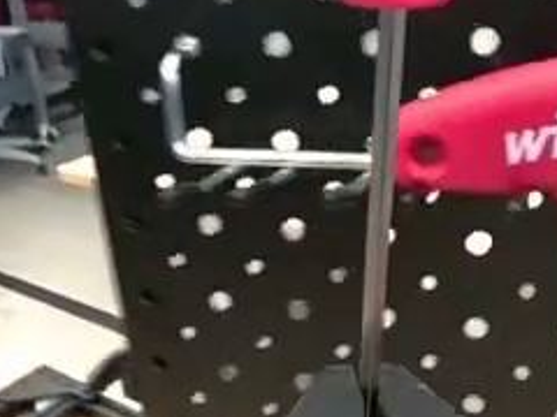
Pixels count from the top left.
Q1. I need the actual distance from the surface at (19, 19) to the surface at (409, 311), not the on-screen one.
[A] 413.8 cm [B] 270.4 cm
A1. [A] 413.8 cm

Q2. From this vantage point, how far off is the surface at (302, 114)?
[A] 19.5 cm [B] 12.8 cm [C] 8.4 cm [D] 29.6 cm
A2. [A] 19.5 cm

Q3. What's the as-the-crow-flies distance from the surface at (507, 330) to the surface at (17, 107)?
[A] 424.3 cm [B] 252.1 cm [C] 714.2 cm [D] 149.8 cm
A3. [A] 424.3 cm

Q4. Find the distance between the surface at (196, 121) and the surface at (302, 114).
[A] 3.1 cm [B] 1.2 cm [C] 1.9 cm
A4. [A] 3.1 cm

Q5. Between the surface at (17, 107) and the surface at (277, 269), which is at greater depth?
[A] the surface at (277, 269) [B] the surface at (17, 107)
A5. [B] the surface at (17, 107)

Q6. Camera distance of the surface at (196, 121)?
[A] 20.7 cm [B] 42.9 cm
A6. [A] 20.7 cm

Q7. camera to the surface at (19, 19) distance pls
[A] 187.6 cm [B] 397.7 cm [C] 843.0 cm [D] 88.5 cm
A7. [B] 397.7 cm

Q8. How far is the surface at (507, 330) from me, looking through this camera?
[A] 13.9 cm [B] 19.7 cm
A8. [B] 19.7 cm

